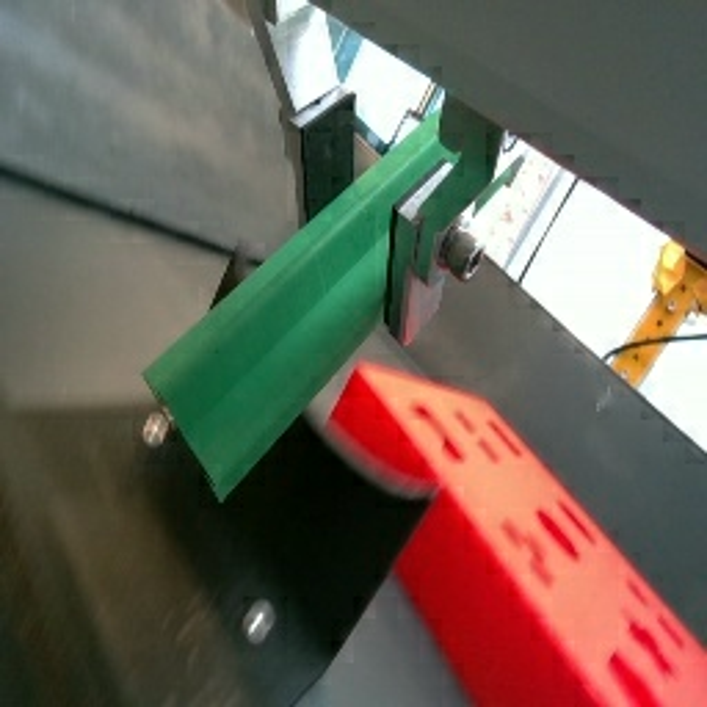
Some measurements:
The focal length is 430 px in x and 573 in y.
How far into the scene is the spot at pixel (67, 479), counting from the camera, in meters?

0.15 m

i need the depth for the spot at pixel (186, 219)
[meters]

0.38 m

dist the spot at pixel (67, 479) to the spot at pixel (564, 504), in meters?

0.36 m

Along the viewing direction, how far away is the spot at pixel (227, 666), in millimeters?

139 mm

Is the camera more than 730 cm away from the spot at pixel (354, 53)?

No

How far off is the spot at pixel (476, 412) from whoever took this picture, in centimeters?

39 cm

